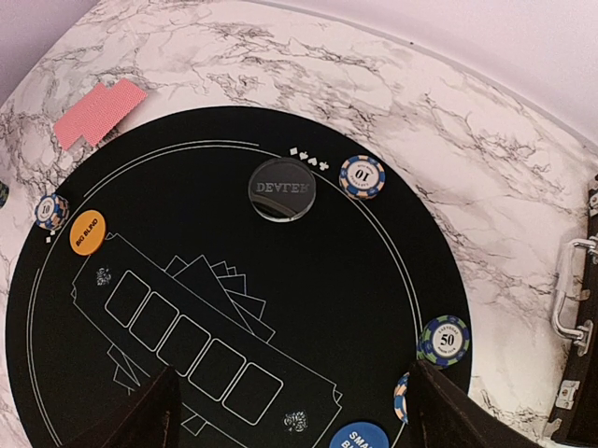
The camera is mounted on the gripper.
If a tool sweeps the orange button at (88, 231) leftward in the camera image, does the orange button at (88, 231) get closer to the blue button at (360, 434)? No
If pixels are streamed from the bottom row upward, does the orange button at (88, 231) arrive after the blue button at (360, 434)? Yes
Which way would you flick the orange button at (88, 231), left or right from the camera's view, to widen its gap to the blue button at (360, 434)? Left
